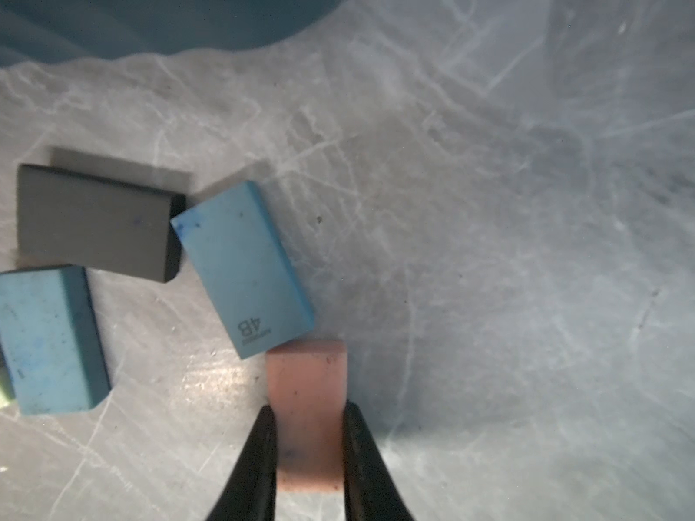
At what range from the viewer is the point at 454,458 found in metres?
0.11

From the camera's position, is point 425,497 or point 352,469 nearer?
point 352,469

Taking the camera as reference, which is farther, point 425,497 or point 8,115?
point 425,497

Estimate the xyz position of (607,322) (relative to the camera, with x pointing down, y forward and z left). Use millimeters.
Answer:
(18, 103, -80)

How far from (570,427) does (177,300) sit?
0.447 ft

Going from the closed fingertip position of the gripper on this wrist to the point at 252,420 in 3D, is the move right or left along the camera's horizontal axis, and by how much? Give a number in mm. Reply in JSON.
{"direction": "left", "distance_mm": 22}

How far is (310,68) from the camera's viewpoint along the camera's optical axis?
81 mm

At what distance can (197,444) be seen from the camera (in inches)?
3.94

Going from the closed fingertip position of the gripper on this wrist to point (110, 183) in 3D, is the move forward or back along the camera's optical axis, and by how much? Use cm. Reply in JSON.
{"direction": "back", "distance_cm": 2.2}

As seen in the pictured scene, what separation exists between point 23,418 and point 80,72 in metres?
0.11

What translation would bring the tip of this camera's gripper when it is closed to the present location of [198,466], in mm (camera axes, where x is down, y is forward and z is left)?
(21, 6, 43)

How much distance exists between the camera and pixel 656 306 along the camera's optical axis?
10.3 centimetres

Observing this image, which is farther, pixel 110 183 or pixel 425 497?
pixel 425 497

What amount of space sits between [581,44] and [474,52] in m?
0.03

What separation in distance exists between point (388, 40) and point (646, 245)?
0.10 metres

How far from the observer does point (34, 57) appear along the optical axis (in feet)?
0.24

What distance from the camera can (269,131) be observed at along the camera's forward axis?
8.3 centimetres

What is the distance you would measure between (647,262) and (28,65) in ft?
0.63

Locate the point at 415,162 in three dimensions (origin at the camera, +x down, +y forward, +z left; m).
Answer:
(-0.027, 0.089, -0.019)

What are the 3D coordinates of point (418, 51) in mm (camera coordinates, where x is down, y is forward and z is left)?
(-54, 83, -19)

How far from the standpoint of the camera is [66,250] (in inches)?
2.97

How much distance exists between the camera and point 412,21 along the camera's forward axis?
8.2cm

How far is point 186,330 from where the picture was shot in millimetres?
92

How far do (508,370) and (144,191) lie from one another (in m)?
0.12

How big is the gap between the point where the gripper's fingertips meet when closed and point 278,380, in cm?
2.0
